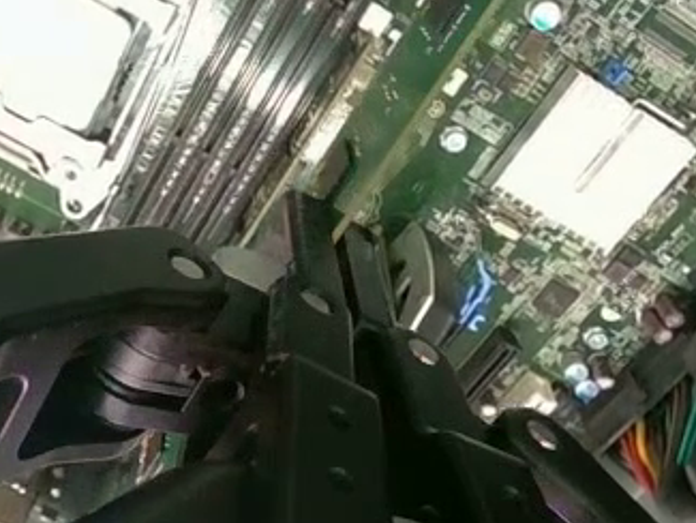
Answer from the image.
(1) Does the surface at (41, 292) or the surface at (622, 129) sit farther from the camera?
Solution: the surface at (622, 129)
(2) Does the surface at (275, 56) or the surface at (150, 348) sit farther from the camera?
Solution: the surface at (275, 56)
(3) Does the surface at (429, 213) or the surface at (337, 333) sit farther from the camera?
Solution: the surface at (429, 213)
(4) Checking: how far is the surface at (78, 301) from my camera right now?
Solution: 9.7cm
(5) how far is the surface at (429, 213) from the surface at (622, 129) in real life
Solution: 6.2cm
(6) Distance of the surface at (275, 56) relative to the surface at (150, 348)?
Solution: 15.8cm
